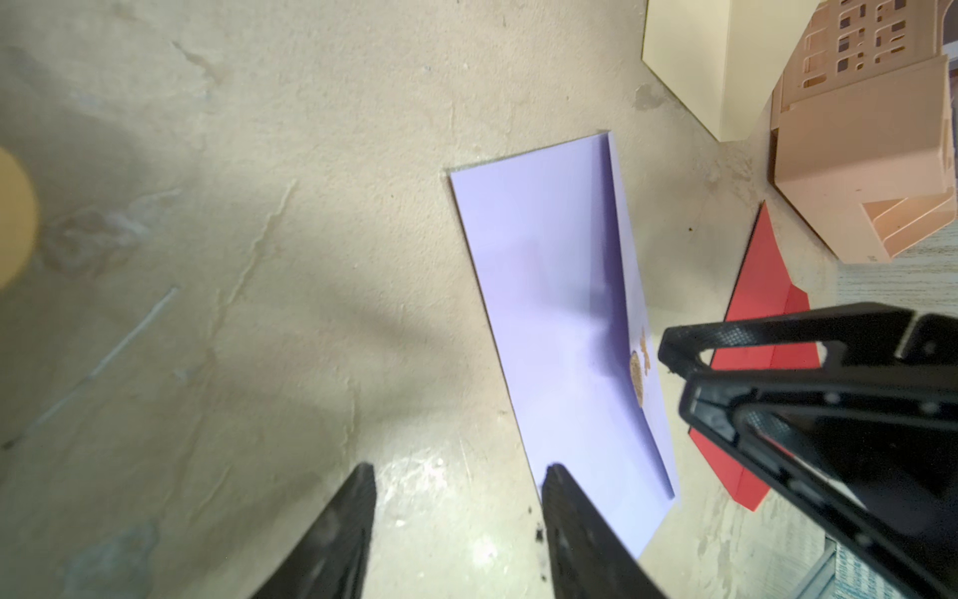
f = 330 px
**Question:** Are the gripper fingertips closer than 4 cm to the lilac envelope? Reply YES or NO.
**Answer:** NO

